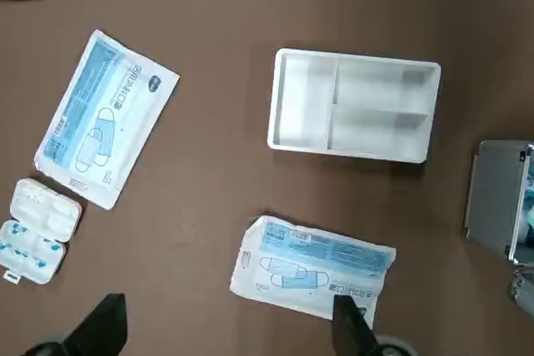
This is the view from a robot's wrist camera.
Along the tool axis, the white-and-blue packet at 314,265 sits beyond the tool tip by 0.40 metres.
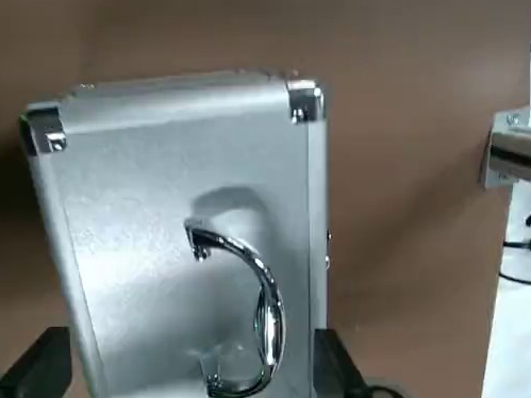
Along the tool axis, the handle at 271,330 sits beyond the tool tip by 0.07 metres.
